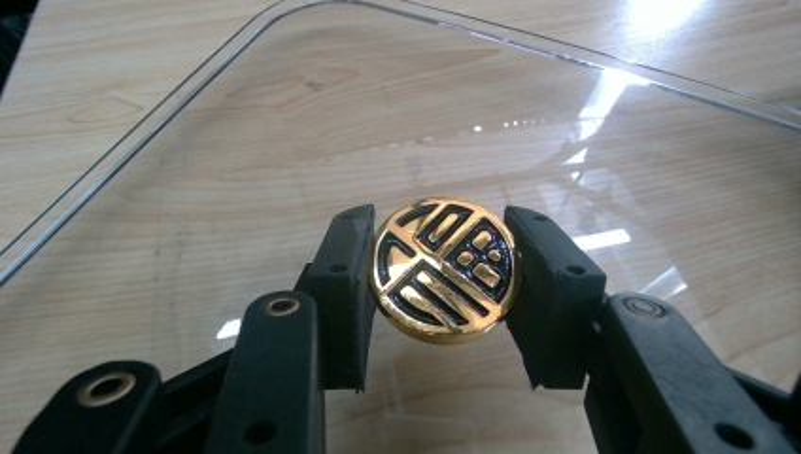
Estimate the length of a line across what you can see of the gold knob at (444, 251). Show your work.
True size ≈ 3.3 cm
Opposite edges: (444, 199), (444, 343)
Size in pixels = 343 - 199 = 144 px
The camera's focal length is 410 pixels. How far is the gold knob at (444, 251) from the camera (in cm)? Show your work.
Depth = focal length × true size / size in pixels = 410 × 3.3 / 144 = 9.4 cm
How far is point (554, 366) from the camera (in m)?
0.08
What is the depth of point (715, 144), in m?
0.17
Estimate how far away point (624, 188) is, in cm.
16.2
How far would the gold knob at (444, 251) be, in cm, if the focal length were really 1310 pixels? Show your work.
Depth = focal length × true size / size in pixels = 1310 × 3.3 / 144 = 30.0 cm
